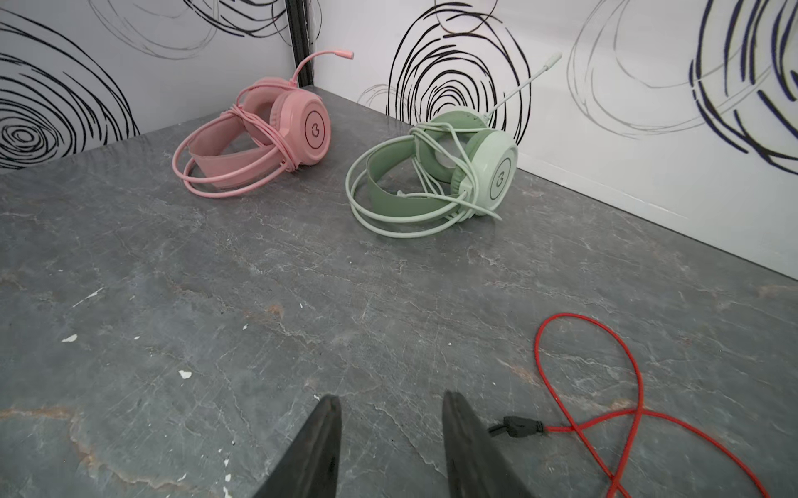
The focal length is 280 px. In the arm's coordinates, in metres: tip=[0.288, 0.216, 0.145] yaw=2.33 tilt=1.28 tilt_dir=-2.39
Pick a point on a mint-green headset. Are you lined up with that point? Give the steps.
Mint-green headset: at (478, 179)
Where the gripper would land if it went straight down: (381, 483)
Gap right in the picture ≈ 0.107 m
Gap up in the picture ≈ 0.244 m
Picture right, in the arm's axes = (cos(yaw), sin(yaw)) = (cos(2.33), sin(2.33)) = (-0.688, 0.725)
Picture up, in the arm's axes = (-sin(yaw), cos(yaw)) = (-0.725, -0.688)
Move = gap right × picture right + gap up × picture up = 0.107 × (-0.688, 0.725) + 0.244 × (-0.725, -0.688) = (-0.251, -0.090) m
Target = tip + move = (0.288, 0.216) + (-0.251, -0.090) = (0.037, 0.126) m
Distance to move = √((-0.251)² + (-0.090)²) = 0.267 m
Lined up (within 0.02 m)? 0.267 ≥ 0.02, so no
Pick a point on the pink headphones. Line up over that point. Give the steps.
Pink headphones: at (292, 139)
Where the gripper would land if it went straight down: (381, 483)
Gap right in the picture ≈ -0.130 m
Gap up in the picture ≈ 0.355 m
Picture right, in the arm's axes = (cos(yaw), sin(yaw)) = (cos(2.33), sin(2.33)) = (-0.688, 0.725)
Picture up, in the arm's axes = (-sin(yaw), cos(yaw)) = (-0.725, -0.688)
Move = gap right × picture right + gap up × picture up = -0.130 × (-0.688, 0.725) + 0.355 × (-0.725, -0.688) = (-0.168, -0.338) m
Target = tip + move = (0.288, 0.216) + (-0.168, -0.338) = (0.120, -0.122) m
Distance to move = √((-0.168)² + (-0.338)²) = 0.377 m
Already lined up (within 0.02 m)? 0.377 ≥ 0.02, so no
